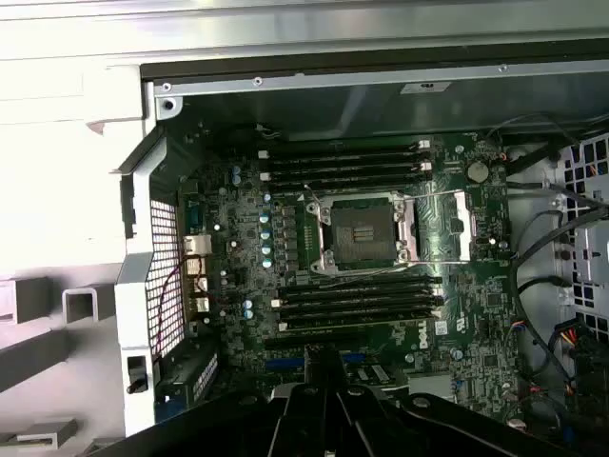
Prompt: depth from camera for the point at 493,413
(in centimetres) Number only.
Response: 35.6

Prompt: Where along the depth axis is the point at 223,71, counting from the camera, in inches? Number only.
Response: 8.0

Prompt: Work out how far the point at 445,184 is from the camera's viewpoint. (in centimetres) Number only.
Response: 35.9

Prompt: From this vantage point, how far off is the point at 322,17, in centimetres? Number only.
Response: 37.7

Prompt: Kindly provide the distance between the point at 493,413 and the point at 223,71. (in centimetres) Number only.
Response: 37.5

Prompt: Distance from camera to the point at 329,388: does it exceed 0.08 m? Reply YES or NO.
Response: YES

